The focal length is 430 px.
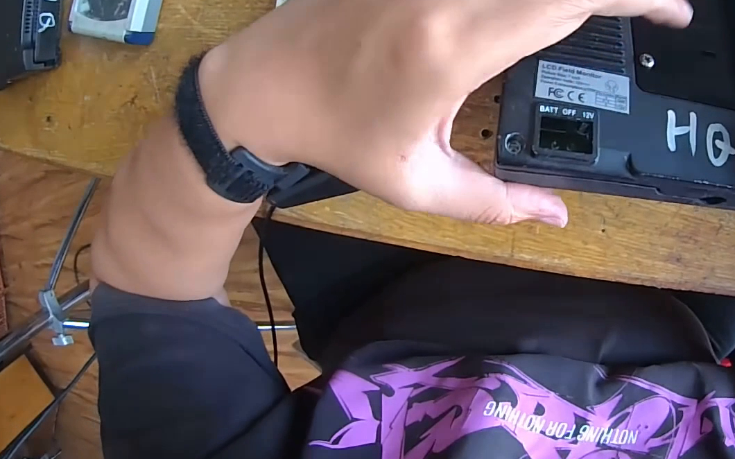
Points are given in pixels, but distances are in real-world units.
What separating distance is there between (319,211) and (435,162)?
0.14 meters

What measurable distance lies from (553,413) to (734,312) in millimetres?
301

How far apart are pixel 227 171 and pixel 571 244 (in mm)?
201

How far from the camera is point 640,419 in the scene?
239 millimetres

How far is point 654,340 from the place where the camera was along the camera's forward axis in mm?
302

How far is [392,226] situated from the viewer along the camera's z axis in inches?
10.74

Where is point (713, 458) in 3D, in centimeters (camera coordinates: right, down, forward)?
(21.7, 16.4, 18.5)

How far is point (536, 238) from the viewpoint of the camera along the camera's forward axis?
0.810ft

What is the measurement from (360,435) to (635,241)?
0.22 m

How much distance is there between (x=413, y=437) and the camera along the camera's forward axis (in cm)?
25.7

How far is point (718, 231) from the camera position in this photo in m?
0.21

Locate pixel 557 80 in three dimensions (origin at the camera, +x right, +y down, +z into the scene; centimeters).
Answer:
(6.9, -5.6, 14.1)

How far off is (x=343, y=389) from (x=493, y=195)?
19.7 centimetres

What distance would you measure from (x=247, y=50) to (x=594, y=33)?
0.465 ft

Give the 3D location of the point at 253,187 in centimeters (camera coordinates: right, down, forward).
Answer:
(-5.4, -1.8, 19.3)

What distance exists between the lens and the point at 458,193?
16.5cm

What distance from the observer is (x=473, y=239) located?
261mm

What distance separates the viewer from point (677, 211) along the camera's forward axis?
0.700ft
